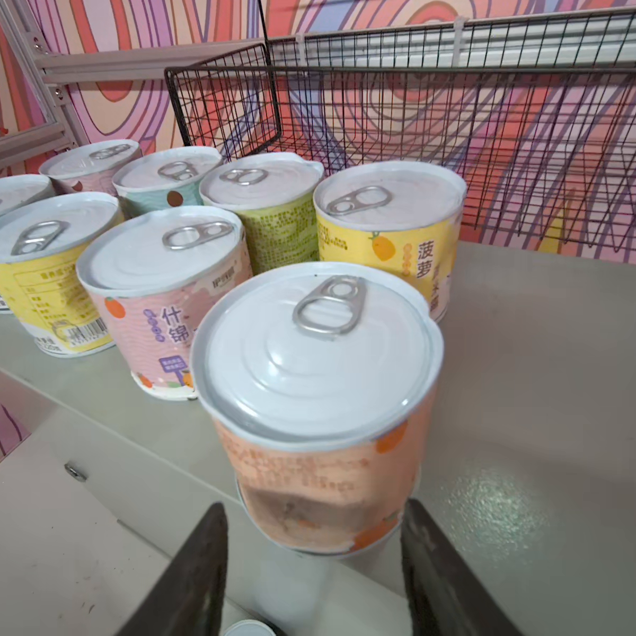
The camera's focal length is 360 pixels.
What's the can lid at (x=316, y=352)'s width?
I'd say 69 mm.
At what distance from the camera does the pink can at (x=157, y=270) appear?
That's 152 mm.
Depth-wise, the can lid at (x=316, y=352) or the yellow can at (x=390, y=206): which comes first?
The can lid is the nearer one.
